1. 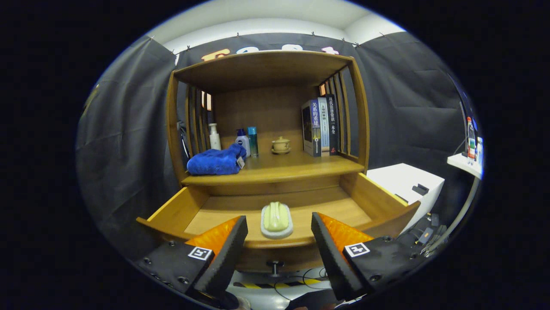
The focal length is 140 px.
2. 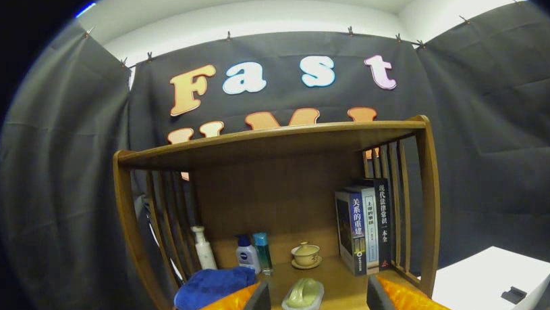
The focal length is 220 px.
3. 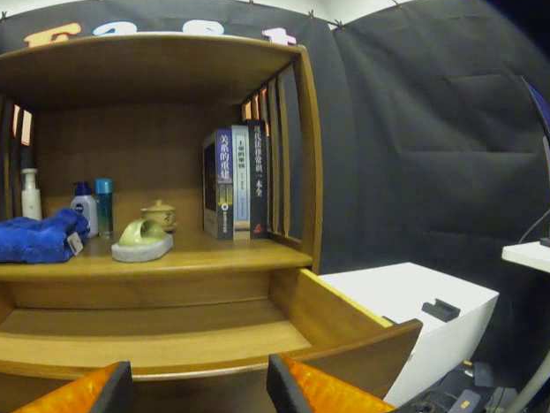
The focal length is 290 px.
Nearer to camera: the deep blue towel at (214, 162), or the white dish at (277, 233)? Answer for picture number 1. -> the white dish
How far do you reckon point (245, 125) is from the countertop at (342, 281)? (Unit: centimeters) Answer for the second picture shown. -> 88.0 cm
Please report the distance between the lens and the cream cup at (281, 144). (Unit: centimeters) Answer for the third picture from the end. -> 60.2 cm
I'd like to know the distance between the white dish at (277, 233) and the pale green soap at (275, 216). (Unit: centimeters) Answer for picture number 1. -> 5.1 cm
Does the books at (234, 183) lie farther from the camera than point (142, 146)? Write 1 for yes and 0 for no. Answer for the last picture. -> 0
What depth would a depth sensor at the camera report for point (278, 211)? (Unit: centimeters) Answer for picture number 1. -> 33.2 cm
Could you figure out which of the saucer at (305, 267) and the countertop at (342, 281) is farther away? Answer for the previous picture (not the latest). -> the saucer
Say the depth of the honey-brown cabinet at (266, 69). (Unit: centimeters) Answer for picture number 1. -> 38.4 cm
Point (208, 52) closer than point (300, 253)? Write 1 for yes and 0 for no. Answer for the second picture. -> 0
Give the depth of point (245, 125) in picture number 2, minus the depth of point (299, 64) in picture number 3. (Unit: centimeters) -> 64.2 cm
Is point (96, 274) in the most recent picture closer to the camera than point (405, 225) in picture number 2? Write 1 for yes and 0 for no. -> 1
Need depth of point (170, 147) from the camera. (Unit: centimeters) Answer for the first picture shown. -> 30.9 cm
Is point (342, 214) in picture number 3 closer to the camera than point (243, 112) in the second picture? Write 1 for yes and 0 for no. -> 0
